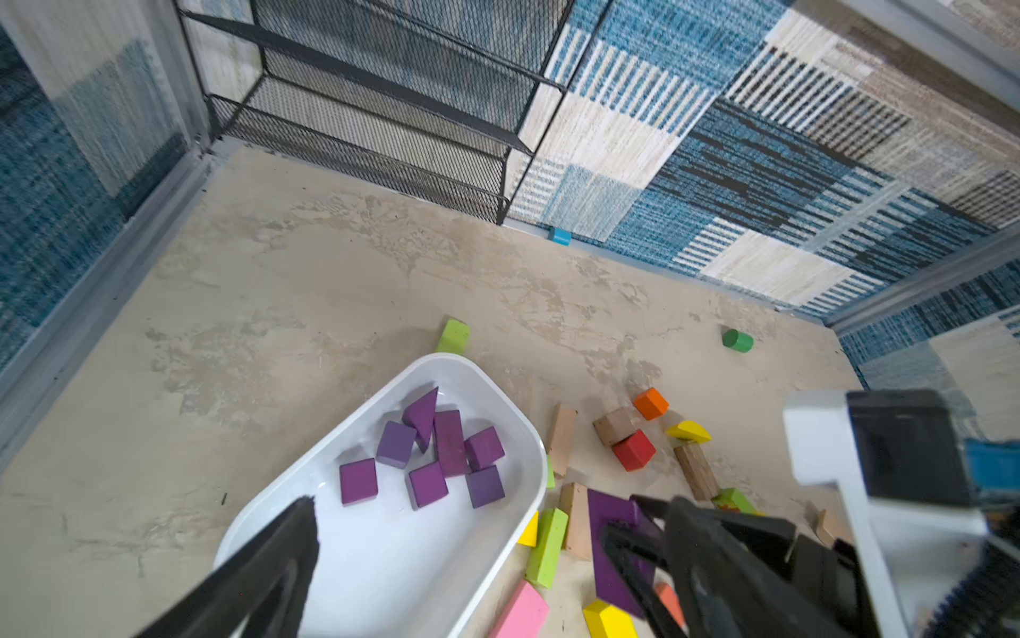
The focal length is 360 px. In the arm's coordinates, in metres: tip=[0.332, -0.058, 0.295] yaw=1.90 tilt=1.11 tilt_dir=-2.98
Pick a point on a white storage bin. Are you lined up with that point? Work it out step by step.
White storage bin: pixel (387, 552)
Going straight down, the gripper lands at: (390, 555)
Error right in the picture ≈ -0.002 m
Error up in the picture ≈ 0.003 m
Picture right, in the arm's axes = (cos(yaw), sin(yaw)) = (cos(1.90), sin(1.90)) = (-0.323, 0.946)
Picture up, in the arm's axes = (-sin(yaw), cos(yaw)) = (-0.946, -0.323)
Move = error right · picture right + error up · picture up = -0.002 · (-0.323, 0.946) + 0.003 · (-0.946, -0.323) = (-0.002, -0.003) m
Goal = tip + move = (0.332, -0.058) + (-0.002, -0.003) = (0.330, -0.061) m
Length of the move = √((-0.002)² + (-0.003)²) = 0.004 m
Lined up (within 0.02 m)? 0.004 < 0.02, so yes
